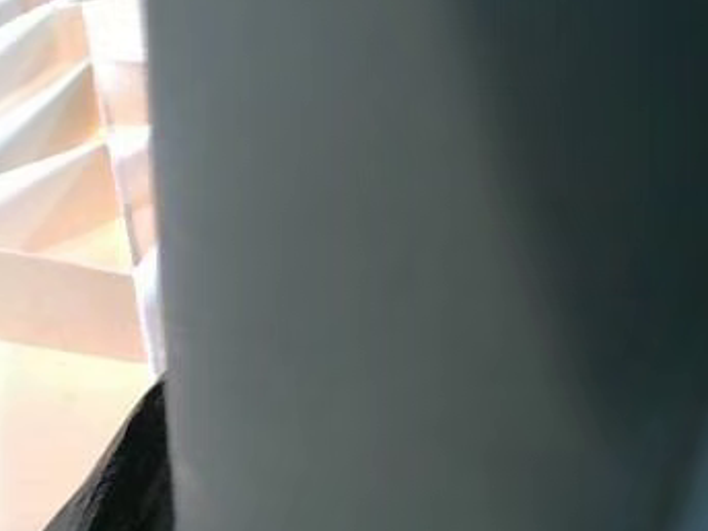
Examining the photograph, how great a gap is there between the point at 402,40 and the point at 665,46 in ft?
0.052

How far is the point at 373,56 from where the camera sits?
5.4 cm

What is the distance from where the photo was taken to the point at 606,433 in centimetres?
5.5

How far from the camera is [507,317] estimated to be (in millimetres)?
55

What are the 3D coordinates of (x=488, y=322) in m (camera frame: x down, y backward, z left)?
(0.004, -0.056, -0.009)

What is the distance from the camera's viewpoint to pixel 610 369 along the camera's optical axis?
54 millimetres

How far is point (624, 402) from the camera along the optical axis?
5.4 centimetres

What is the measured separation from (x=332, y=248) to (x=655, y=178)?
0.022 m

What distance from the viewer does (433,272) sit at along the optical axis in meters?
0.057

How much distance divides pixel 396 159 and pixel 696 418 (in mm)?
26

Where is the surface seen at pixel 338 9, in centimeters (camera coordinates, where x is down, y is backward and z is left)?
(-1.6, -5.3, 0.1)

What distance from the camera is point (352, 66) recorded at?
0.055 metres

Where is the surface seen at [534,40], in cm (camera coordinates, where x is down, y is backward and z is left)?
(-1.3, -5.0, -1.1)

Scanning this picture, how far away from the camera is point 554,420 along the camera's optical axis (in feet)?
0.184

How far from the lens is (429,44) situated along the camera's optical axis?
0.173 feet
